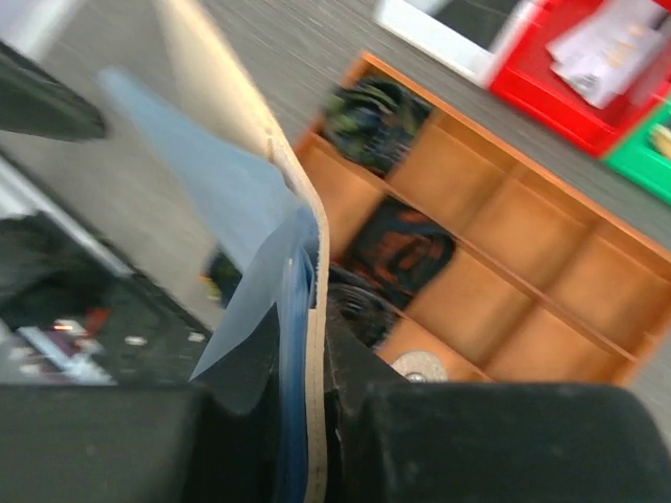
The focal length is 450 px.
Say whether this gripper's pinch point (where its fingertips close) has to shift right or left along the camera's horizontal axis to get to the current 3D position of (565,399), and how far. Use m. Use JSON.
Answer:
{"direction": "right", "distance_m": 0.028}

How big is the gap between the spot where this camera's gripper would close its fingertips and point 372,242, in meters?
0.25

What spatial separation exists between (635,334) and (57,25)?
667 millimetres

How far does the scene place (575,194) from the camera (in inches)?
15.32

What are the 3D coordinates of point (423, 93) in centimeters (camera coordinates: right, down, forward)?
(7.7, -13.9, 40.5)

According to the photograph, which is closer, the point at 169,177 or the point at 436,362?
the point at 436,362

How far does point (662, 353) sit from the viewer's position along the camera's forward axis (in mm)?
422

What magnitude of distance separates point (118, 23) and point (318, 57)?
22.9 centimetres

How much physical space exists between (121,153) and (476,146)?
0.37m

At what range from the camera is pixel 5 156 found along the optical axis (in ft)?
1.64

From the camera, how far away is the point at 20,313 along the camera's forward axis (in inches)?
13.72

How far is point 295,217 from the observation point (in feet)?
0.33

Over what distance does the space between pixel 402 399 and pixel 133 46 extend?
1.824 feet

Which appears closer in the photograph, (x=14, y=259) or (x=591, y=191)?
(x=14, y=259)

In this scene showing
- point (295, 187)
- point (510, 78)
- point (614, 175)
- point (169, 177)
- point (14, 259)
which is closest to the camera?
point (295, 187)

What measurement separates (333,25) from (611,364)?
1.353 feet

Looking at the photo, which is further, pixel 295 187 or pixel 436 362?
pixel 436 362

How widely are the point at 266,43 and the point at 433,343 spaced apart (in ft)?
1.14

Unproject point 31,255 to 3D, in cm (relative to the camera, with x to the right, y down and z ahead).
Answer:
(-24.8, 0.3, 35.6)

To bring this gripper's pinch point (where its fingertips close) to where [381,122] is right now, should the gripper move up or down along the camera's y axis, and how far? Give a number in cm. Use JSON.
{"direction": "up", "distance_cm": 12.7}

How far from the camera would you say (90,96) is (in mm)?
487

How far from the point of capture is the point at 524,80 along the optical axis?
40.1 centimetres

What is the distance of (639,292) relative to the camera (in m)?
0.42

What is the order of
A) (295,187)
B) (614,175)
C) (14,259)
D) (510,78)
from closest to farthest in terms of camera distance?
(295,187) → (14,259) → (510,78) → (614,175)

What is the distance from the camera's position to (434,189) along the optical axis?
1.455 ft

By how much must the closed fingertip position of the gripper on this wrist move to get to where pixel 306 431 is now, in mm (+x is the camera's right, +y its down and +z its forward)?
(6, 10, -74)

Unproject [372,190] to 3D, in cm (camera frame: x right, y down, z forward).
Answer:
(3.6, -6.0, 44.7)
